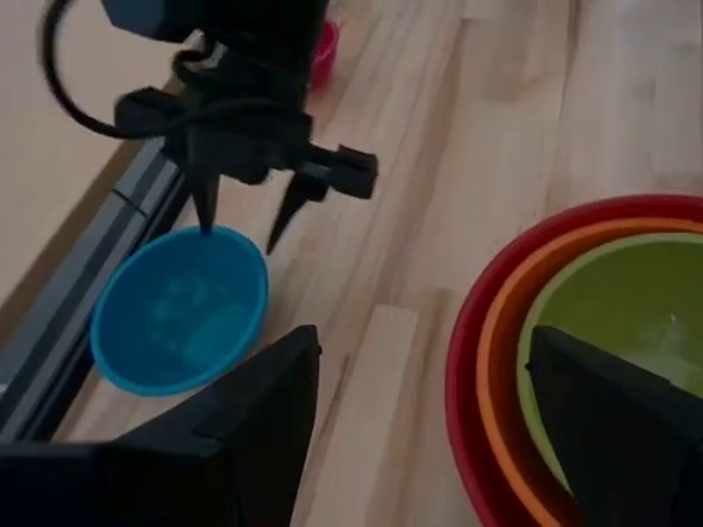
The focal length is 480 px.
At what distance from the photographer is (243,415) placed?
65 mm

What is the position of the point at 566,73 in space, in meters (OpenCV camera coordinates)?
(0.246, -0.217, 0.523)

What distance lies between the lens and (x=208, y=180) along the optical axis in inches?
14.07

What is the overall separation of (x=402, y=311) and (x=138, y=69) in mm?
502

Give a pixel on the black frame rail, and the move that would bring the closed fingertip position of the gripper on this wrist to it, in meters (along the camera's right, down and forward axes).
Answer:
[81, 306], offset (-0.287, 0.023, 0.384)

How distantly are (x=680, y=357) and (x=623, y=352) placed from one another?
3.7 centimetres

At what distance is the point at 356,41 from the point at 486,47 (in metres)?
0.17

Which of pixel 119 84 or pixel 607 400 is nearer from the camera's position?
pixel 607 400

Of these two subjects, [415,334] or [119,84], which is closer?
[415,334]

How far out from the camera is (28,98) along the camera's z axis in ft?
2.22

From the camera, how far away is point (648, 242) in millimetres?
287

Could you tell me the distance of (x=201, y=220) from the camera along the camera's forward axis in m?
0.38

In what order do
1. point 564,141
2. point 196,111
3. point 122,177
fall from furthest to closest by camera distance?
point 122,177
point 564,141
point 196,111

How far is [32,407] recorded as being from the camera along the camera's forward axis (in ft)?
1.45

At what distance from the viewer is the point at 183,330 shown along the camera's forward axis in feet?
1.49

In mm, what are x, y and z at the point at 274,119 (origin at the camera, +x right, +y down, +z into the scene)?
(-45, -86, 286)

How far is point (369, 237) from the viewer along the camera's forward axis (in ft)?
1.54

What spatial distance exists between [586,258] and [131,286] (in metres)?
0.38
